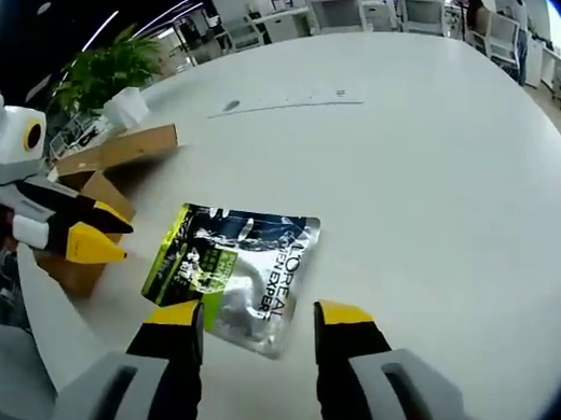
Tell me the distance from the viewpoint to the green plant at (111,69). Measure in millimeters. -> 437 mm.
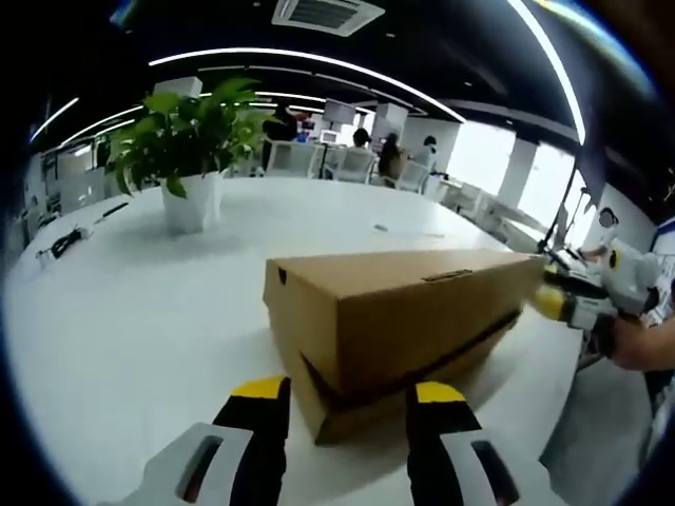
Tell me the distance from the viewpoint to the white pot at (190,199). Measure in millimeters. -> 349 mm.
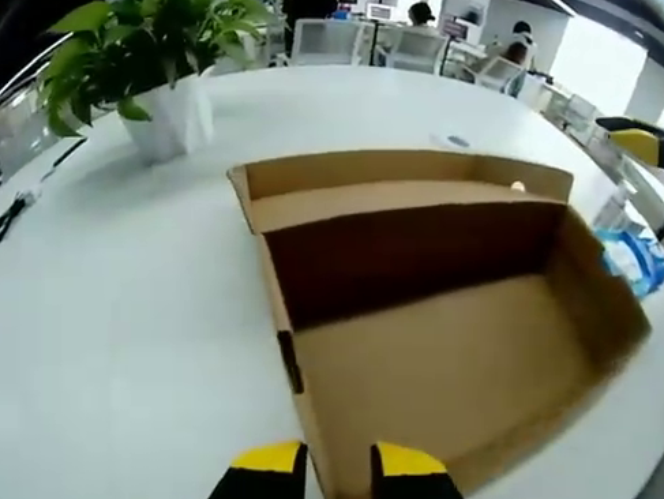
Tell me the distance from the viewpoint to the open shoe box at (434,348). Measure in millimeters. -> 204 mm.
